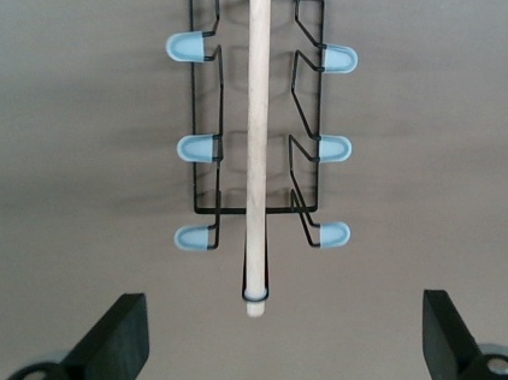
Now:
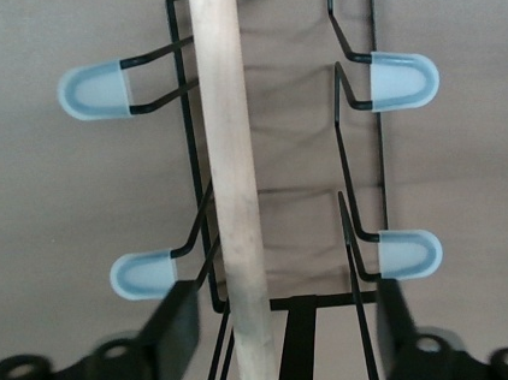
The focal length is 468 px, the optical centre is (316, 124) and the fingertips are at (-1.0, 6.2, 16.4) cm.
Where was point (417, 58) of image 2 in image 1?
[348, 49]
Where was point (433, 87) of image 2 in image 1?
[354, 62]
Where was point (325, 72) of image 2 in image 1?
[288, 56]
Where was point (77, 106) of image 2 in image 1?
[176, 54]
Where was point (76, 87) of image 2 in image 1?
[175, 44]
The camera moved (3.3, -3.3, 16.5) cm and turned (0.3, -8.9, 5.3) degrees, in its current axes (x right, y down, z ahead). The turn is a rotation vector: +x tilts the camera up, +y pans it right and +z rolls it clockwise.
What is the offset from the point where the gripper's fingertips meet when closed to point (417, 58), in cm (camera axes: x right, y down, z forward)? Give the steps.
Match in image 1: (348, 49)
Lens distortion: small
Without the rotation = (348, 49) rotated by (-0.3, 8.9, -5.3) degrees = (415, 44)
Disparity in y = 44 − 58 = -14 px
Pixels from centre = 44 − 124 = -80 px
Depth = (focal length × move down − pixels from centre × move ahead) ÷ disparity = (468 × (-3.3) − (-80) × 16.5) ÷ (-14) = (-1544.4 − (-1320)) ÷ (-14) = -224.4 ÷ (-14) = 16.0 cm
Right of the camera = (x − centre x) × depth ÷ focal length = (417 − 316) × 16.0 ÷ 468 = 3.5 cm
Down from the camera = (y − centre y) × depth ÷ focal length = (58 − 124) × 16.0 ÷ 468 = -2.3 cm
Offset = (right, down, depth) − fingertips = (3.5, -2.3, 16.0) − (-1.0, 6.2, 16.4) = (4.5, -8.5, -0.4) cm
If I closed now, would that point be between the fingertips? no
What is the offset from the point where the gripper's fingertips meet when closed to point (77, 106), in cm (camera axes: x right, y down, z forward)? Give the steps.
Match in image 1: (176, 54)
Lens distortion: small
Without the rotation = (176, 54) rotated by (-0.3, 8.9, -5.3) degrees = (247, 68)
Disparity in x = 247 − 77 = 170 px
Pixels from centre = 247 − 316 = -69 px
Depth = (focal length × move right − pixels from centre × move ahead) ÷ disparity = (468 × 3.3 − (-69) × 16.5) ÷ 170 = (1544.4 − (-1138.5)) ÷ 170 = 2682.9 ÷ 170 = 15.8 cm
Right of the camera = (x − centre x) × depth ÷ focal length = (77 − 316) × 15.8 ÷ 468 = -8.1 cm
Down from the camera = (y − centre y) × depth ÷ focal length = (106 − 124) × 15.8 ÷ 468 = -0.6 cm
Offset = (right, down, depth) − fingertips = (-8.1, -0.6, 15.8) − (-1.0, 6.2, 16.4) = (-7.1, -6.8, -0.6) cm
If I closed now, would that point be between the fingertips? no
